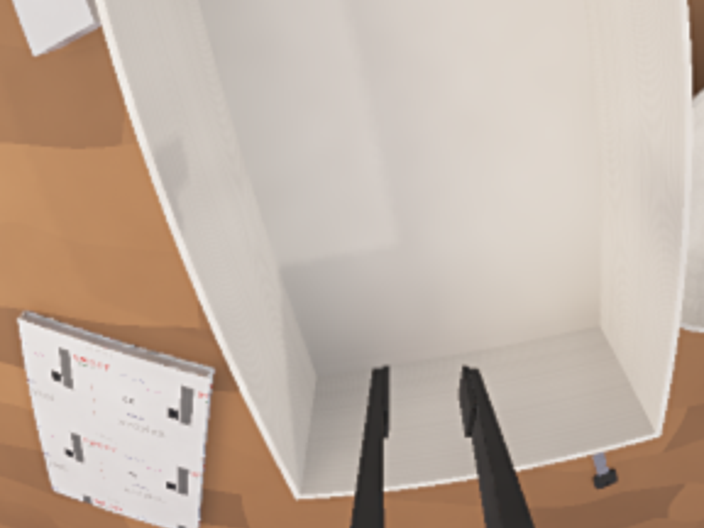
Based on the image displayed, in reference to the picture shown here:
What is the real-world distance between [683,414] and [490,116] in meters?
0.26

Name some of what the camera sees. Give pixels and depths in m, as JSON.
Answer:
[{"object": "bin", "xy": [419, 116], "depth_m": 0.223}, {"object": "key", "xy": [602, 473], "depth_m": 0.340}, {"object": "block", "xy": [57, 1], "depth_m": 0.184}, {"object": "book", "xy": [118, 421], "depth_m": 0.321}]

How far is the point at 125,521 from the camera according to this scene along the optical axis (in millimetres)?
403

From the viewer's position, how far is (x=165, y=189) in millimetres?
157

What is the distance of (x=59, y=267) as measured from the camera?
0.904 ft

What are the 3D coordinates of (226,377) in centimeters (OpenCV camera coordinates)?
(-7.4, 6.7, 30.7)

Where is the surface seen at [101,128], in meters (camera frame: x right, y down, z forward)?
(-0.121, -0.063, 0.234)

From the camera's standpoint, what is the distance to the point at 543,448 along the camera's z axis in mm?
216

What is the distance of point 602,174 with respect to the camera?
0.23 m

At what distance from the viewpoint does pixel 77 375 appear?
303 millimetres

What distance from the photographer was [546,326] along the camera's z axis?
275 millimetres

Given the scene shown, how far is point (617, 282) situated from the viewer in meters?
0.23
